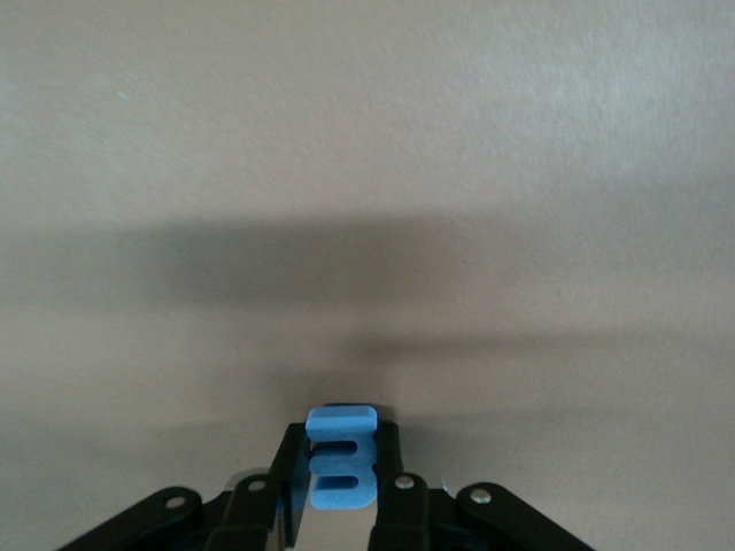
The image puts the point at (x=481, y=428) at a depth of 15 cm.
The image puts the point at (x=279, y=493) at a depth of 12 cm.
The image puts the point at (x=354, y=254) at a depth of 14 cm.
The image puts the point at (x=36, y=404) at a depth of 17 cm.
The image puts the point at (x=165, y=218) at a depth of 15 cm.
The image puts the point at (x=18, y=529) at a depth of 18 cm.
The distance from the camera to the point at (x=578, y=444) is 15 cm.
